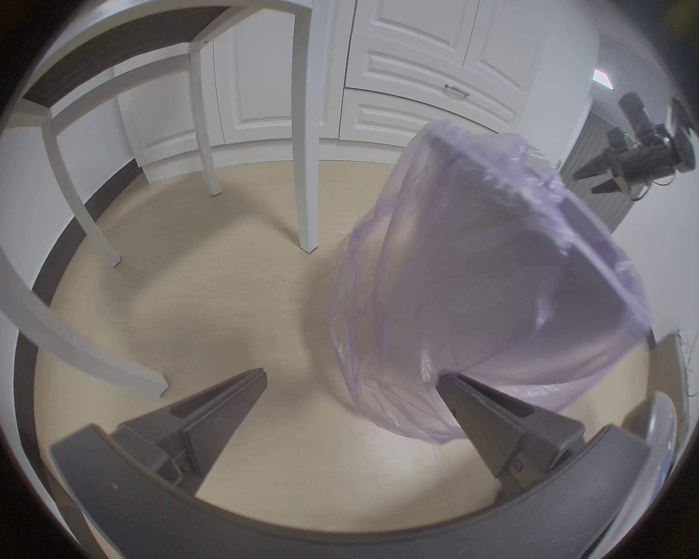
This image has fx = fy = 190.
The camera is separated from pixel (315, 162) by 223 millimetres.
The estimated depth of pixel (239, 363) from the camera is 216 millimetres.
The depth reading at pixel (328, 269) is 327 millimetres.
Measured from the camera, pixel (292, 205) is 432 millimetres away.
